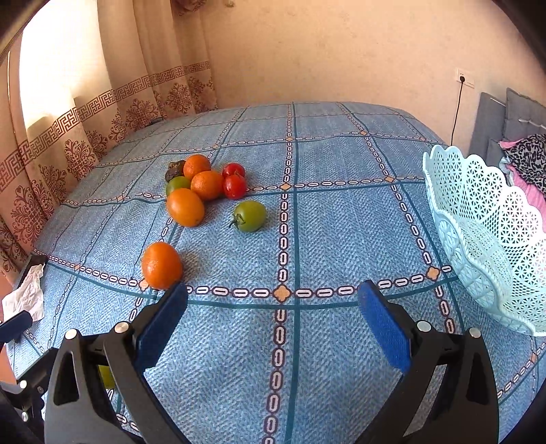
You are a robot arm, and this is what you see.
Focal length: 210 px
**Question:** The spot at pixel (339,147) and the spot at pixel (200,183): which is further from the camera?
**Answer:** spot at pixel (339,147)

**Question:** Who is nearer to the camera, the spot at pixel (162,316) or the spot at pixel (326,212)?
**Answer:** spot at pixel (162,316)

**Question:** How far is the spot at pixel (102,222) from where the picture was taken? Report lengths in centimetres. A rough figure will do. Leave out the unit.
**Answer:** 23

